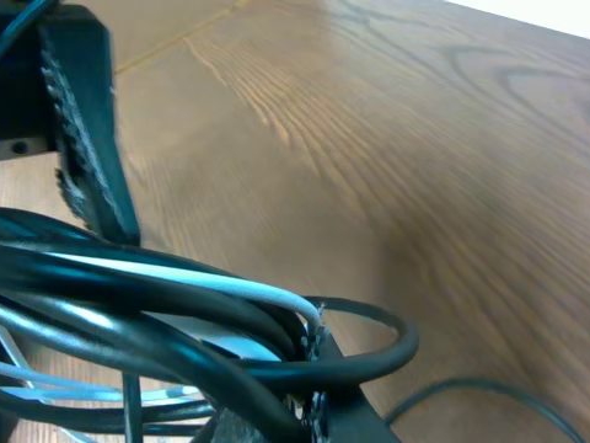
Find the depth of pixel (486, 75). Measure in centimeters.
Looks like 47 centimeters.
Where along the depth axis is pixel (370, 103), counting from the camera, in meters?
Around 0.50 meters.
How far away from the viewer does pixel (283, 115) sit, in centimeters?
I'd estimate 54 centimeters.
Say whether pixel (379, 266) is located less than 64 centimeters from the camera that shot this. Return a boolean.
True
